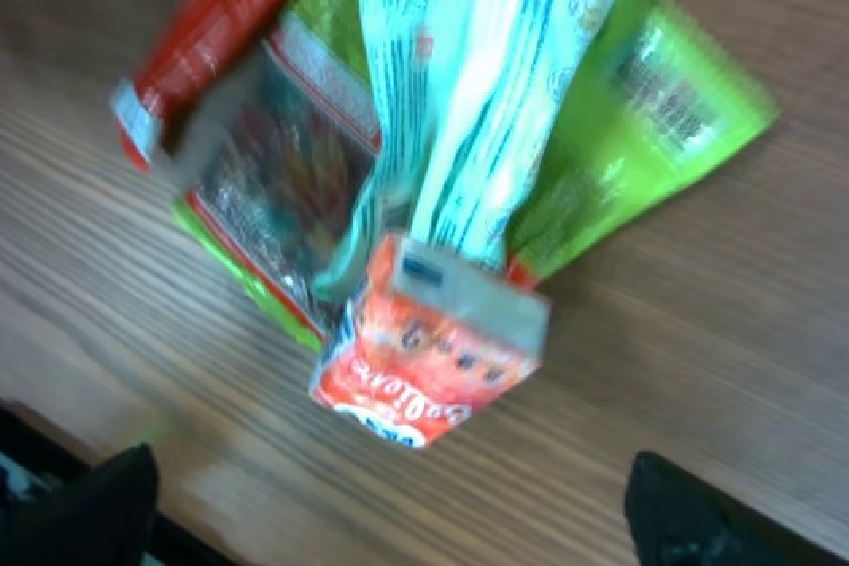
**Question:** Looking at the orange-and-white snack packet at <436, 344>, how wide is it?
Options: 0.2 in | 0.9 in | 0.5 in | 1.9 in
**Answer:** 1.9 in

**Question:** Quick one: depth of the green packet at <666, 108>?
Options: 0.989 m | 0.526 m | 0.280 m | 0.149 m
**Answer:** 0.149 m

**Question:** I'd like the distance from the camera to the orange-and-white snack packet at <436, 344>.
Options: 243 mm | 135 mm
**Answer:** 135 mm

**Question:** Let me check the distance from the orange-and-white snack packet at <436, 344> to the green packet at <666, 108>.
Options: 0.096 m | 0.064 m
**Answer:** 0.096 m

